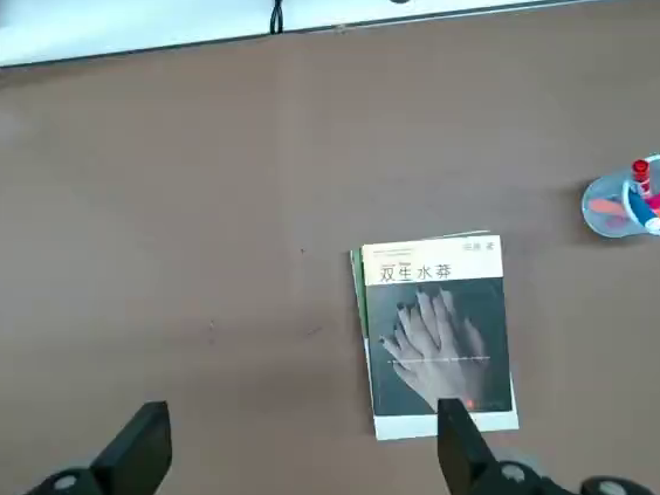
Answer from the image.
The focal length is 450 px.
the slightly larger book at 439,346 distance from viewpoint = 0.547 m
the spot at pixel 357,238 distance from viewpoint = 0.613 m
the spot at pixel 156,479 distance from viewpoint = 0.130 m
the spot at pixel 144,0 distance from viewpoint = 0.650 m
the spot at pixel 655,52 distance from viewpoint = 0.597 m
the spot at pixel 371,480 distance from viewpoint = 0.593 m
